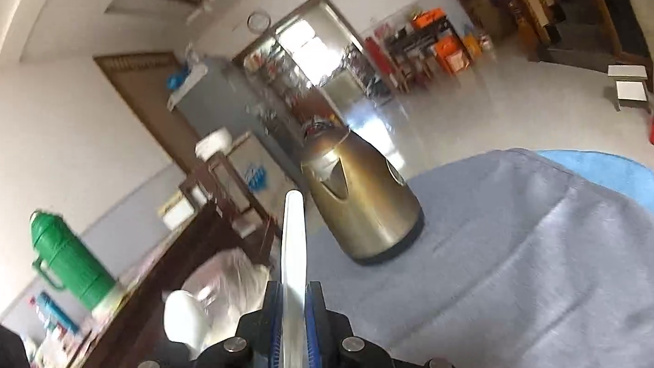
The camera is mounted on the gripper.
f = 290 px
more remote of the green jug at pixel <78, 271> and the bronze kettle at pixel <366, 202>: The green jug.
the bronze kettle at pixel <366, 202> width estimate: 14.0 centimetres.
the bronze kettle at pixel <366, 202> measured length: 22.9 centimetres.
